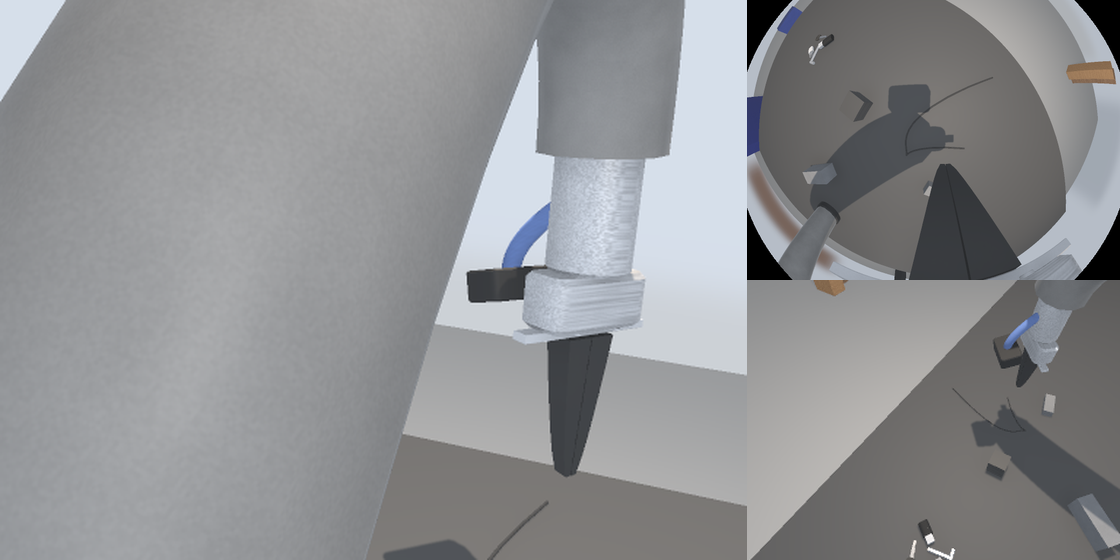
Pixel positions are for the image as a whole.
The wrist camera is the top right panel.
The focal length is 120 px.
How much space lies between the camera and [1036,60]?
981mm

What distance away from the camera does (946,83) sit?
20.1cm

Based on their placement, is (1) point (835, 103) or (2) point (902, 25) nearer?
(2) point (902, 25)

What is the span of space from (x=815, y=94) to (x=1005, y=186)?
0.522 meters

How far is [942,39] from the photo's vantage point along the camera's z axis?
0.178 meters

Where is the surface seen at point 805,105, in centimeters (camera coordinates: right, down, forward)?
(-31.5, -8.4, 17.8)

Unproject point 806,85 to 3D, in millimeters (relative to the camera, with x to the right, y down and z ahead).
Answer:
(-311, -134, 165)

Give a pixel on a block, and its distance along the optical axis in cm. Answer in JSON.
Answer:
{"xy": [820, 174], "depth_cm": 17.6}

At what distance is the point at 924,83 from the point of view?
0.199m

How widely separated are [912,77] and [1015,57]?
1.509 meters

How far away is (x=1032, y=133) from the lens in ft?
0.789

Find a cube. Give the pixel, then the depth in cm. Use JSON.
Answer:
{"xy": [855, 106], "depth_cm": 16.3}

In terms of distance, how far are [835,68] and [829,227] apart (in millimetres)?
413

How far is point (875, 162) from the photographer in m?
0.226

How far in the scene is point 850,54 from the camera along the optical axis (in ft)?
0.549

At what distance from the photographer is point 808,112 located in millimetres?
183

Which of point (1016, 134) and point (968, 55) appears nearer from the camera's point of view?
point (968, 55)

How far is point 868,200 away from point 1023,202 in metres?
0.470
